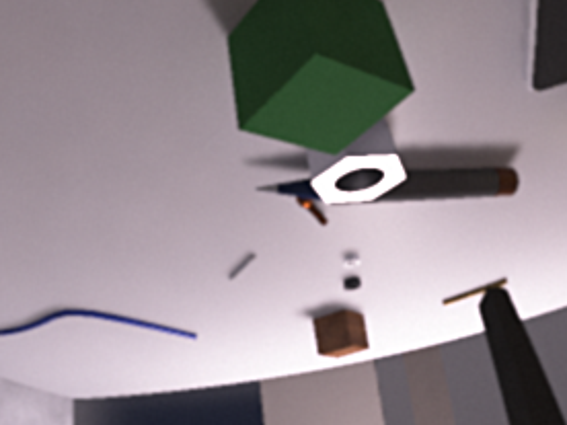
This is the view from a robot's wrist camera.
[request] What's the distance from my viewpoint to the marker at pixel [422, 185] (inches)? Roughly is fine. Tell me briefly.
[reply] Its depth is about 12 inches.
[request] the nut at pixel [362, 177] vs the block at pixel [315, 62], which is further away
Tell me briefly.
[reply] The nut, by depth.
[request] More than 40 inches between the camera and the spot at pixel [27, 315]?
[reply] No.
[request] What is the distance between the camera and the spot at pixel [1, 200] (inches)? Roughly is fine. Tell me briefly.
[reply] About 11 inches from the camera.
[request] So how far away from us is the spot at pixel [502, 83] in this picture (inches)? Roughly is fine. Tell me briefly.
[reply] 10 inches from the camera.
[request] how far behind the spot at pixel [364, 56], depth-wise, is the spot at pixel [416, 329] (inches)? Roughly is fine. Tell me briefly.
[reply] I'd say 19 inches.
